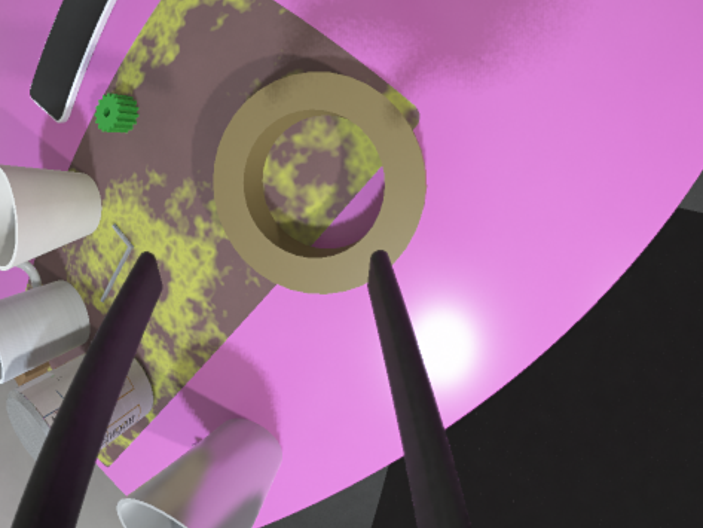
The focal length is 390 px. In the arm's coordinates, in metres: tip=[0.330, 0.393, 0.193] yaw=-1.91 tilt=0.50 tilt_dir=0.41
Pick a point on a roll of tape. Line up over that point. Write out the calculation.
Roll of tape: pixel (250, 200)
Going straight down, the gripper lands at: (360, 214)
Offset right in the picture: about -0.057 m
Offset up in the picture: about 0.009 m
Picture right, in the arm's axes = (cos(yaw), sin(yaw)) = (cos(-1.91), sin(-1.91)) = (-0.333, -0.943)
Picture up, in the arm's axes = (-sin(yaw), cos(yaw)) = (0.943, -0.333)
Move = offset right * picture right + offset up * picture up = -0.057 * (-0.333, -0.943) + 0.009 * (0.943, -0.333) = (0.027, 0.051) m
New position = tip + move = (0.330, 0.393) + (0.027, 0.051) = (0.357, 0.444) m
Length of the move = sqrt(0.027^2 + 0.051^2) = 0.058 m
Lined up to begin with (within 0.02 m)? 0.058 >= 0.02, so no
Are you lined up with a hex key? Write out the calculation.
Hex key: pixel (119, 266)
Going straight down, the gripper lands at: (360, 214)
Offset right in the picture: about -0.185 m
Offset up in the picture: about -0.046 m
Picture right, in the arm's axes = (cos(yaw), sin(yaw)) = (cos(-1.91), sin(-1.91)) = (-0.333, -0.943)
Picture up, in the arm's axes = (-sin(yaw), cos(yaw)) = (0.943, -0.333)
Move = offset right * picture right + offset up * picture up = -0.185 * (-0.333, -0.943) + (-0.046) * (0.943, -0.333) = (0.018, 0.190) m
New position = tip + move = (0.330, 0.393) + (0.018, 0.190) = (0.348, 0.583) m
Length of the move = sqrt(0.018^2 + 0.190^2) = 0.191 m
Lined up (within 0.02 m)? 0.191 >= 0.02, so no
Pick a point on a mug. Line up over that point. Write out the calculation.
Mug: pixel (26, 324)
Going straight down, the gripper lands at: (360, 214)
Offset right in the picture: about -0.246 m
Offset up in the picture: about -0.087 m
Picture right, in the arm's axes = (cos(yaw), sin(yaw)) = (cos(-1.91), sin(-1.91)) = (-0.333, -0.943)
Picture up, in the arm's axes = (-sin(yaw), cos(yaw)) = (0.943, -0.333)
Move = offset right * picture right + offset up * picture up = -0.246 * (-0.333, -0.943) + (-0.087) * (0.943, -0.333) = (0.000, 0.261) m
New position = tip + move = (0.330, 0.393) + (0.000, 0.261) = (0.330, 0.654) m
Length of the move = sqrt(0.000^2 + 0.261^2) = 0.261 m
Lined up to begin with (within 0.02 m)? 0.261 >= 0.02, so no
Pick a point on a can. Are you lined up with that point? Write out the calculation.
Can: pixel (49, 391)
Going straight down, the gripper lands at: (360, 214)
Offset right in the picture: about -0.192 m
Offset up in the picture: about -0.119 m
Picture right, in the arm's axes = (cos(yaw), sin(yaw)) = (cos(-1.91), sin(-1.91)) = (-0.333, -0.943)
Picture up, in the arm's axes = (-sin(yaw), cos(yaw)) = (0.943, -0.333)
Move = offset right * picture right + offset up * picture up = -0.192 * (-0.333, -0.943) + (-0.119) * (0.943, -0.333) = (-0.048, 0.221) m
New position = tip + move = (0.330, 0.393) + (-0.048, 0.221) = (0.282, 0.614) m
Length of the move = sqrt((-0.048)^2 + 0.221^2) = 0.226 m
Lined up (within 0.02 m)? 0.226 >= 0.02, so no
